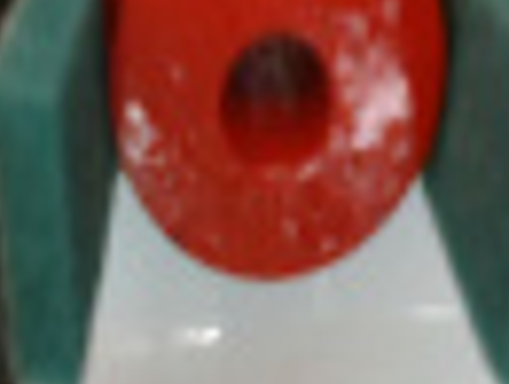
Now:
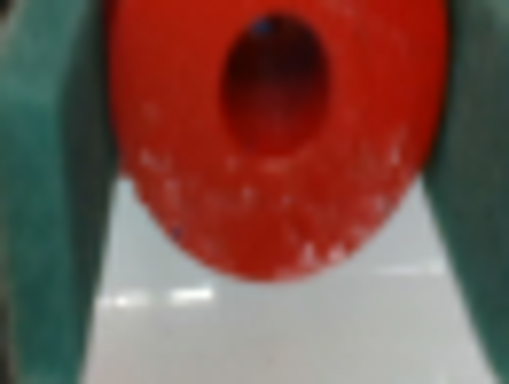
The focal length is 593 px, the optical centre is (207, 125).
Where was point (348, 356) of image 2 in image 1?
[365, 340]
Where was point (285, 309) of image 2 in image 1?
[307, 298]
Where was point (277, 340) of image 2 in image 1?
[299, 328]
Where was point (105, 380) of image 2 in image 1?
[134, 373]
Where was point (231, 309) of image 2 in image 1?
[255, 300]
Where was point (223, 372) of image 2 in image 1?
[247, 360]
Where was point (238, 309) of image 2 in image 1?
[262, 300]
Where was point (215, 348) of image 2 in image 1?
[240, 338]
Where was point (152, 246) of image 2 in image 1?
hidden
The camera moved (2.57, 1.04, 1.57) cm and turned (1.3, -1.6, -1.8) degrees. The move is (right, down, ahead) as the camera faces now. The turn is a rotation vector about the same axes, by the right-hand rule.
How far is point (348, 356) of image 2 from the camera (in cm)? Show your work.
Match in image 1: (365, 340)
Lens distortion: too large to triangulate
Depth ≈ 40.8 cm
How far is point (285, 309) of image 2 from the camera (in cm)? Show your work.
Match in image 1: (307, 298)
Lens distortion: too large to triangulate
Depth ≈ 39.4 cm
